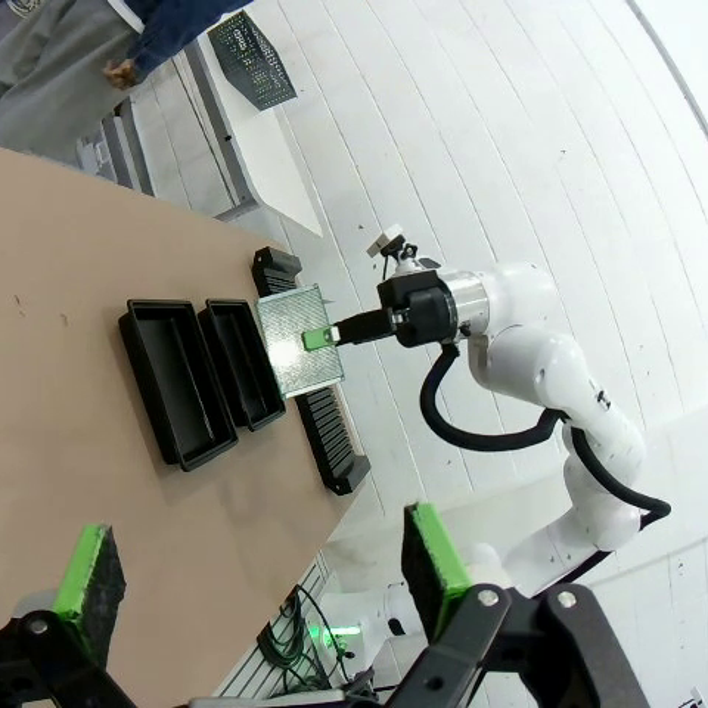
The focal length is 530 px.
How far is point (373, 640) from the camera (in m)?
1.005
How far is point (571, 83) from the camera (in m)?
1.758
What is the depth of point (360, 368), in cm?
216.5
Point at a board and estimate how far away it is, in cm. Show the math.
Position in the image: (295, 334)
Endpoints: (285, 293), (313, 390)
Apparent size = √((313 − 285)² + (390 − 293)²) = 101 px
Physical size ≈ 11.6 cm
Distance = focal length × physical size ÷ apparent size = 530 × 11.6 ÷ 101 = 60.9 cm
